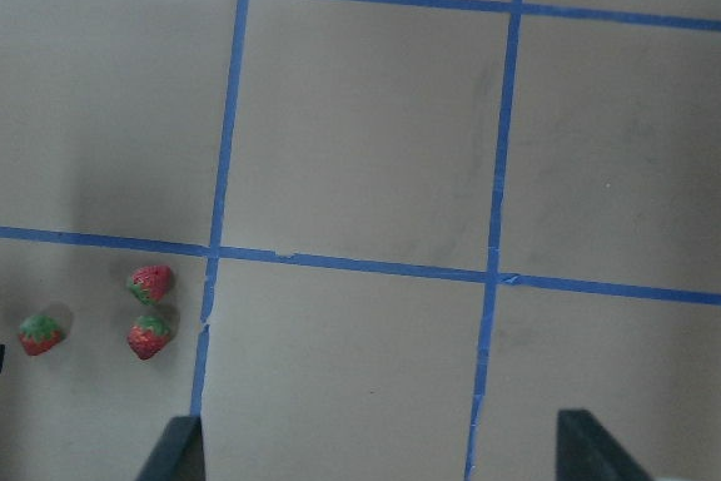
The strawberry at pixel 148,337 is approximately 3 cm in width.
